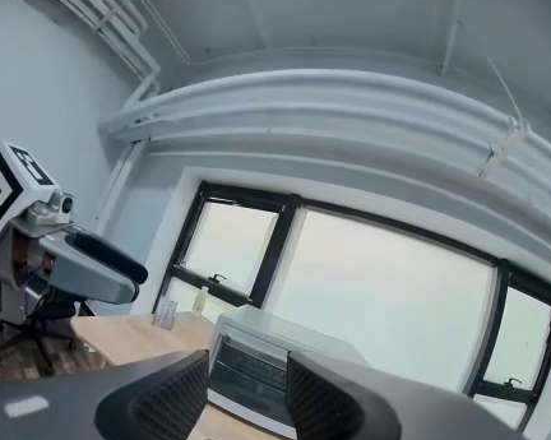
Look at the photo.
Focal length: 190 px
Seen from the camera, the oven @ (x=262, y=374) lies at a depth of 37.8 cm.
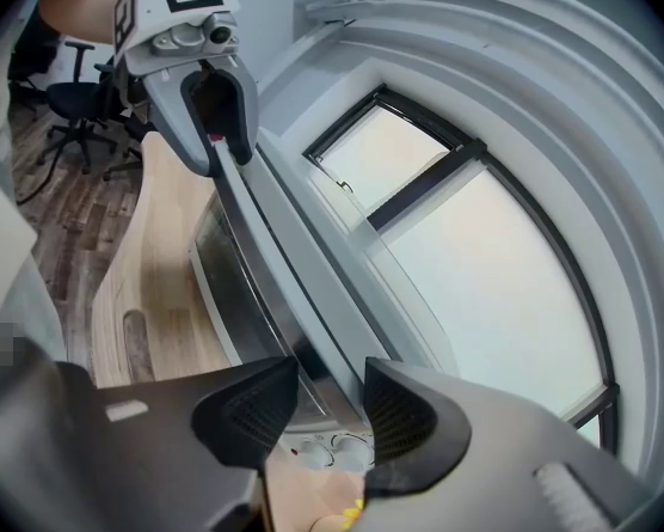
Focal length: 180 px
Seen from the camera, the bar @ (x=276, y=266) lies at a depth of 10.7 cm.
